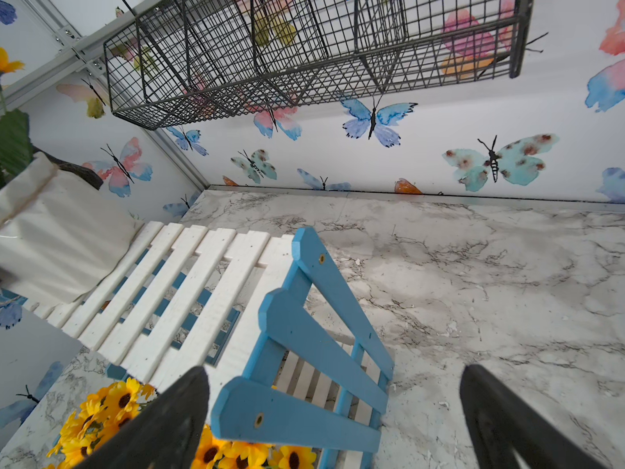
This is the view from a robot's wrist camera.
How far back from the lens is point (280, 139)? (in m)

That's 0.583m.

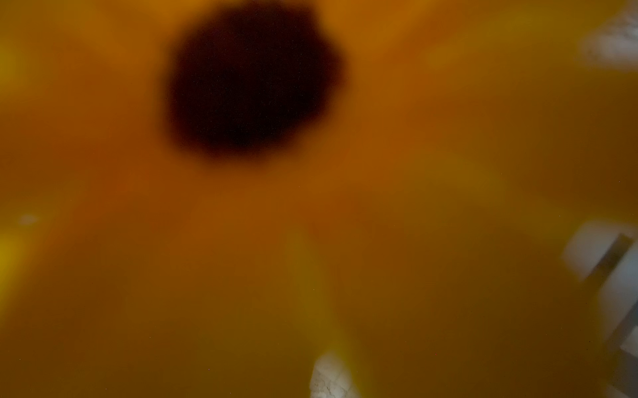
How far back from the lens is point (237, 353)? (in m)

That's 0.058m.

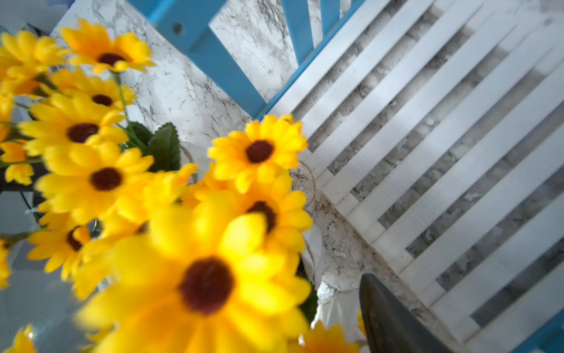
How far back from the lens is point (397, 234)? (in m)

That's 0.174m.

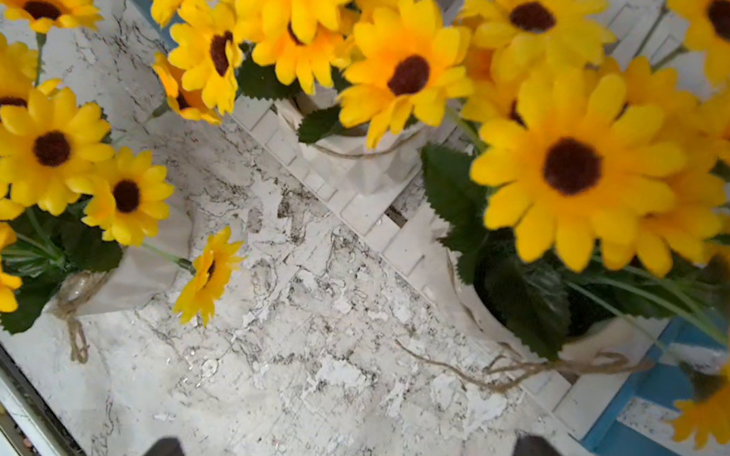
How far back from the lens is point (88, 280)? (in m)

That's 0.204m.

